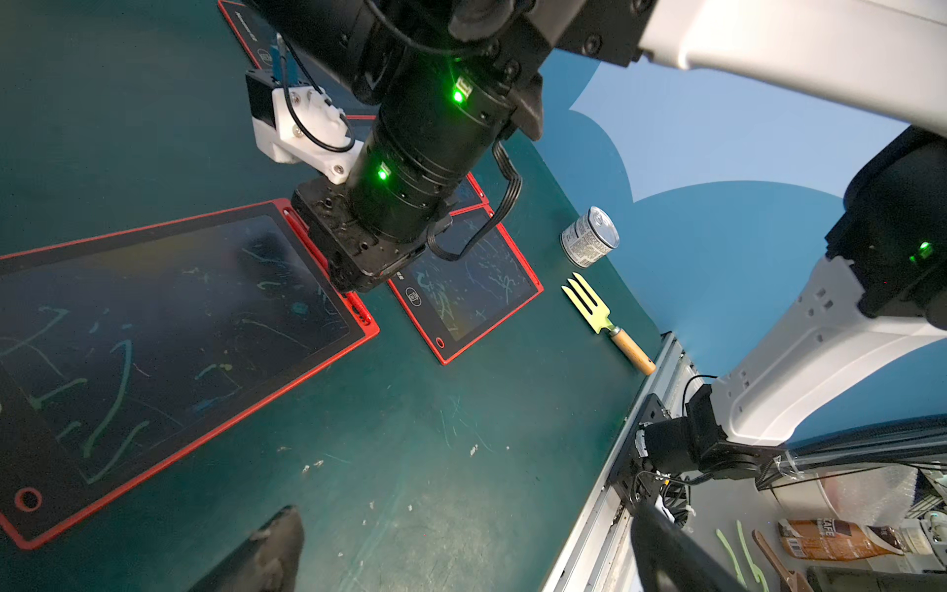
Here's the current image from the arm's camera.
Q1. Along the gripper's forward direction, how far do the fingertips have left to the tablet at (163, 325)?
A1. about 0.127 meters

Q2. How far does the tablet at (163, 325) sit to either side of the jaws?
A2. left by 0.197 meters

